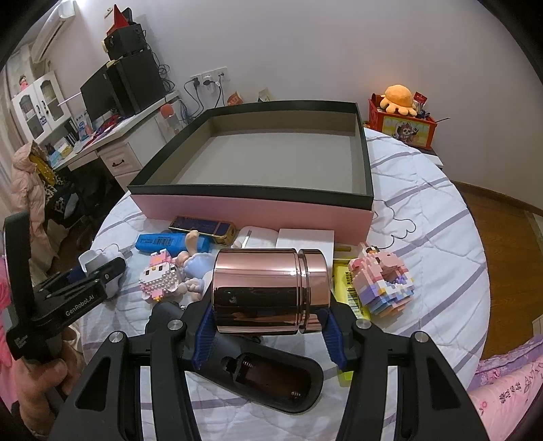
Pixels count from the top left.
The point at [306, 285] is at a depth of 3.5 in.
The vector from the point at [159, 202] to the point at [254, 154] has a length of 6.3 in.
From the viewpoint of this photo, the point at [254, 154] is 12.0 in away.
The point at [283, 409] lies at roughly 4.1 in from the camera.
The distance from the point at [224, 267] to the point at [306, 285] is 1.5 in.
